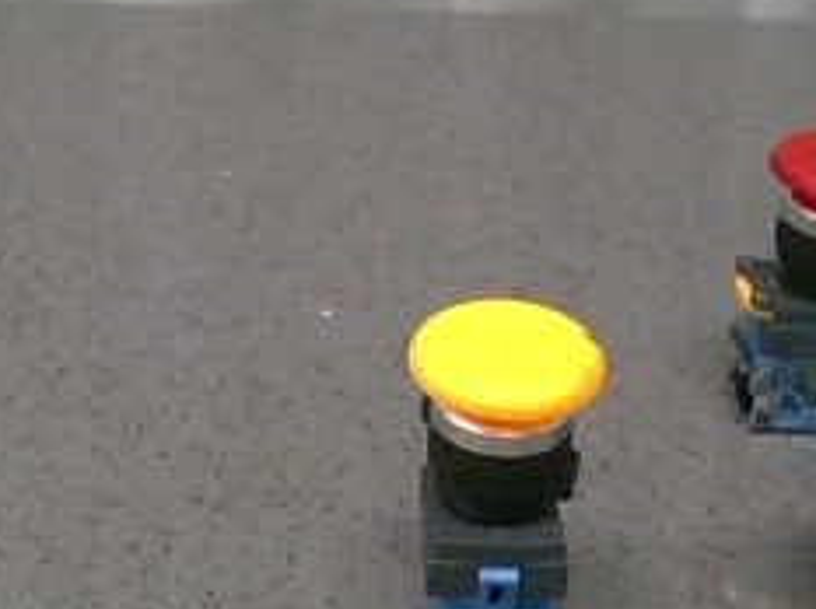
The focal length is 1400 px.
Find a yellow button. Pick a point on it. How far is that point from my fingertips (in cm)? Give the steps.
Where the fingertips would meet: pixel (455, 529), depth ≈ 10.2 cm
Yellow button: pixel (506, 362), depth ≈ 27.0 cm
Forward = object depth − fingertip depth = 27.0 − 10.2 = 16.8 cm
Right of the fingertips ≈ 2.7 cm
Down from the fingertips ≈ -0.2 cm
Distance = √(forward² + right² + down²) = √(16.8² + 2.7² + (-0.2)²) = 17.0 cm
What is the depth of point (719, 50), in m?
0.640
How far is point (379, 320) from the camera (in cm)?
42.7
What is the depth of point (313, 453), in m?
0.367
